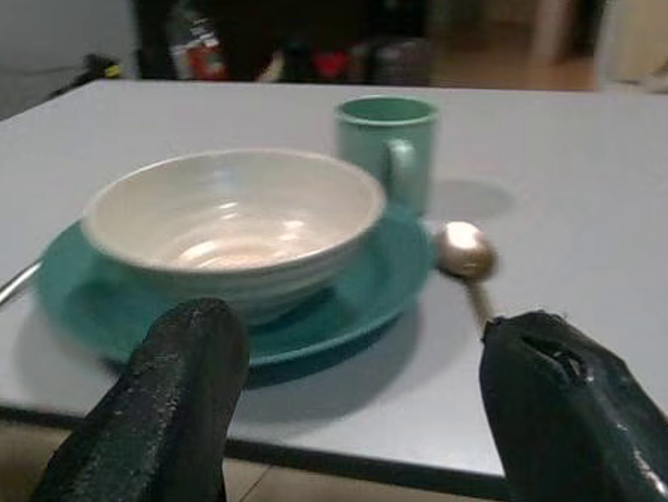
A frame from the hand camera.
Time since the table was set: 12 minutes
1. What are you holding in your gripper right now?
Nothing, it looks empty.
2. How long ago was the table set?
12 minutes ago.
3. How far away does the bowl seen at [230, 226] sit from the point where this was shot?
38.5 centimetres
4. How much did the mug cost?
I can't tell from the photo.
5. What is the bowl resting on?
A teal plate.
